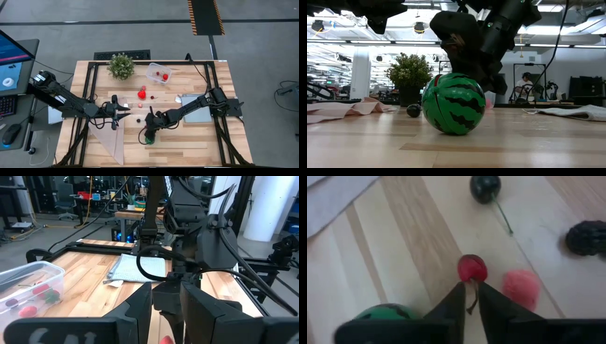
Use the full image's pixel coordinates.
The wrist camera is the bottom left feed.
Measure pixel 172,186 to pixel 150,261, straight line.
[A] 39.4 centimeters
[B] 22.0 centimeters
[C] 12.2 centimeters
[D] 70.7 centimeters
[A] 39.4 centimeters
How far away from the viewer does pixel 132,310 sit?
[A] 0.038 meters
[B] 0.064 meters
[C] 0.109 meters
[B] 0.064 meters
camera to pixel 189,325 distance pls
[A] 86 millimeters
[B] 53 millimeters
[A] 86 millimeters
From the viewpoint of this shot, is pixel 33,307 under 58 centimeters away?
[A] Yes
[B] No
[A] Yes
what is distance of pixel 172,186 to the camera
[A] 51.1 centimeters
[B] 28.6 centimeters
[B] 28.6 centimeters
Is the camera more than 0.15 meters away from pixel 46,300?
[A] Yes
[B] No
[A] Yes
